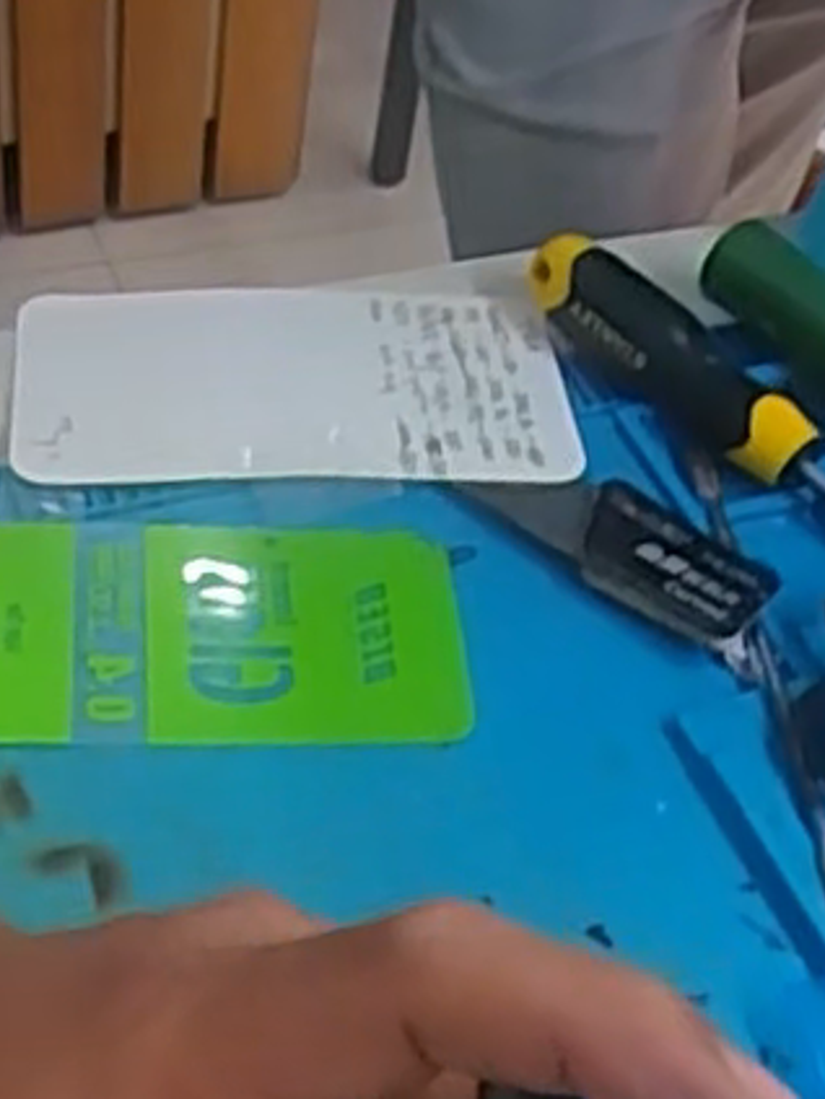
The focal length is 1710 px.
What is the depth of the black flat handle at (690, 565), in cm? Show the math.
Endpoints: (587, 515), (757, 617)
Actual size ≈ 5.4 cm
Apparent size = √((757 − 587)² + (617 − 515)²) = 198 px
Distance = focal length × actual size ÷ apparent size = 1710 × 5.4 ÷ 198 = 46.6 cm
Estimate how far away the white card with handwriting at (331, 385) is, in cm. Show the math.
Endpoints: (11, 389), (567, 389)
Actual size ≈ 16.5 cm
Apparent size = 567 − 11 = 556 px
Distance = focal length × actual size ÷ apparent size = 1710 × 16.5 ÷ 556 = 50.7 cm
